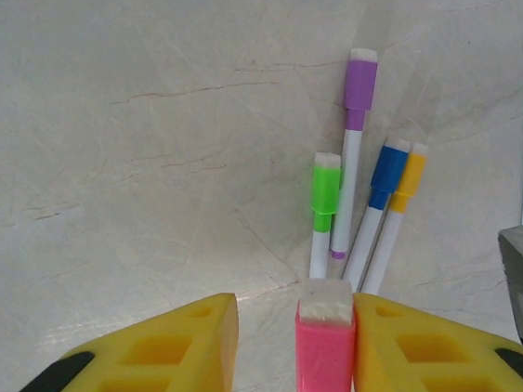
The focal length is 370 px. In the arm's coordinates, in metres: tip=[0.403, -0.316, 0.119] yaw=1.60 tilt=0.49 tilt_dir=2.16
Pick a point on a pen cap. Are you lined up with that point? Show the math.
Pen cap: pixel (324, 341)
Spot straight below the gripper: (292, 312)
Gap right in the image ≈ 0.001 m
Gap up in the image ≈ 0.001 m
Image right, in the arm's axes = (cos(yaw), sin(yaw)) = (cos(1.60), sin(1.60)) = (-0.029, 1.000)
Image up, in the arm's axes = (-sin(yaw), cos(yaw)) = (-1.000, -0.029)
Move = gap right × image right + gap up × image up = 0.001 × (-0.029, 1.000) + 0.001 × (-1.000, -0.029) = (-0.001, 0.001) m
Goal = tip + move = (0.403, -0.316) + (-0.001, 0.001) = (0.402, -0.315) m
Distance to move = √((-0.001)² + 0.001²) = 0.001 m
Lined up (within 0.02 m)? 0.001 < 0.02, so yes
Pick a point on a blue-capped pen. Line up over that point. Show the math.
Blue-capped pen: pixel (376, 215)
Spot straight below the gripper: (292, 312)
Gap right in the image ≈ 0.091 m
Gap up in the image ≈ -0.012 m (measured parallel to the ground, though from here the point appears above the landing spot)
Image right, in the arm's axes = (cos(yaw), sin(yaw)) = (cos(1.60), sin(1.60)) = (-0.029, 1.000)
Image up, in the arm's axes = (-sin(yaw), cos(yaw)) = (-1.000, -0.029)
Move = gap right × image right + gap up × image up = 0.091 × (-0.029, 1.000) + (-0.012) × (-1.000, -0.029) = (0.009, 0.091) m
Goal = tip + move = (0.403, -0.316) + (0.009, 0.091) = (0.412, -0.225) m
Distance to move = √(0.009² + 0.091²) = 0.091 m
Lined up already (within 0.02 m)? 0.091 ≥ 0.02, so no
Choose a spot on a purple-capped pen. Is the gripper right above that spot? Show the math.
Purple-capped pen: pixel (350, 150)
Spot straight below the gripper: (292, 312)
Gap right in the image ≈ 0.073 m
Gap up in the image ≈ 0.027 m
Image right, in the arm's axes = (cos(yaw), sin(yaw)) = (cos(1.60), sin(1.60)) = (-0.029, 1.000)
Image up, in the arm's axes = (-sin(yaw), cos(yaw)) = (-1.000, -0.029)
Move = gap right × image right + gap up × image up = 0.073 × (-0.029, 1.000) + 0.027 × (-1.000, -0.029) = (-0.029, 0.072) m
Goal = tip + move = (0.403, -0.316) + (-0.029, 0.072) = (0.374, -0.244) m
Distance to move = √((-0.029)² + 0.072²) = 0.078 m
Lined up (within 0.02 m)? 0.078 ≥ 0.02, so no
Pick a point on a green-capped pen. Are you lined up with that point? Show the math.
Green-capped pen: pixel (322, 215)
Spot straight below the gripper: (292, 312)
Gap right in the image ≈ 0.056 m
Gap up in the image ≈ -0.007 m (measured parallel to the ground, though from here the point appears above the landing spot)
Image right, in the arm's axes = (cos(yaw), sin(yaw)) = (cos(1.60), sin(1.60)) = (-0.029, 1.000)
Image up, in the arm's axes = (-sin(yaw), cos(yaw)) = (-1.000, -0.029)
Move = gap right × image right + gap up × image up = 0.056 × (-0.029, 1.000) + (-0.007) × (-1.000, -0.029) = (0.005, 0.056) m
Goal = tip + move = (0.403, -0.316) + (0.005, 0.056) = (0.408, -0.260) m
Distance to move = √(0.005² + 0.056²) = 0.056 m
Lined up (within 0.02 m)? 0.056 ≥ 0.02, so no
